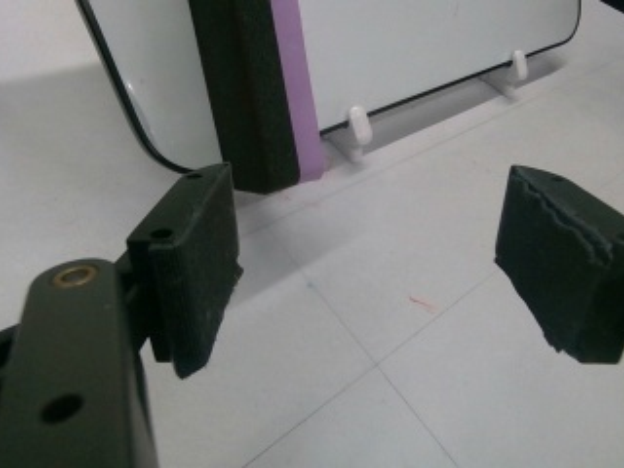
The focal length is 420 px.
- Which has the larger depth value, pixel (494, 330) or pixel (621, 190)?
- pixel (621, 190)
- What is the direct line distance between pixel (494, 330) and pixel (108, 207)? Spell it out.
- two hundred eight millimetres
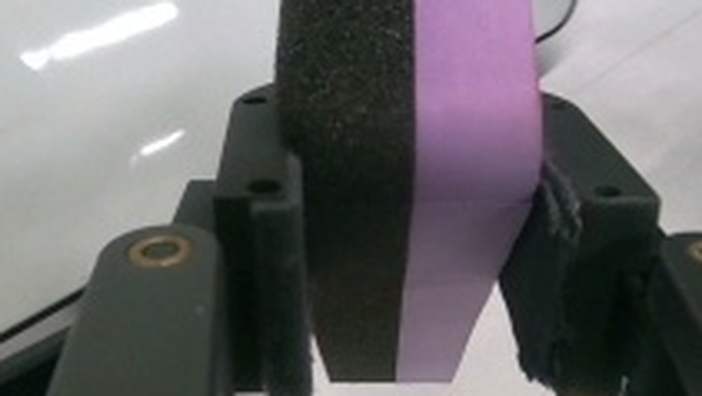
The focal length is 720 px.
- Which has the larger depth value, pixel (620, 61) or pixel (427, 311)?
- pixel (620, 61)
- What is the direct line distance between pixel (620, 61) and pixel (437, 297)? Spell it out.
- three hundred thirty-six millimetres
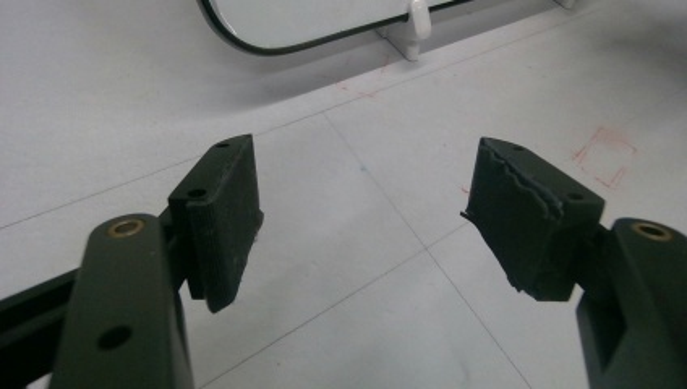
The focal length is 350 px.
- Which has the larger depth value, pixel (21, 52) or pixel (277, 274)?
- pixel (21, 52)
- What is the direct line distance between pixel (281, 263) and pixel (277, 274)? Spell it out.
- five millimetres
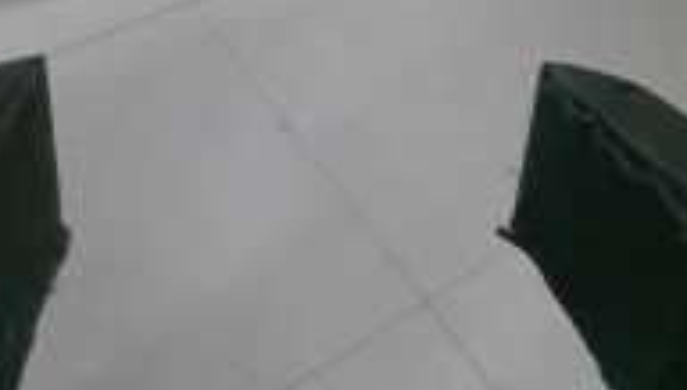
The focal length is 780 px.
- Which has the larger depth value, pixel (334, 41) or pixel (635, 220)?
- pixel (334, 41)
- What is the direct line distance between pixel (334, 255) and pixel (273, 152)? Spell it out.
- twenty-eight millimetres
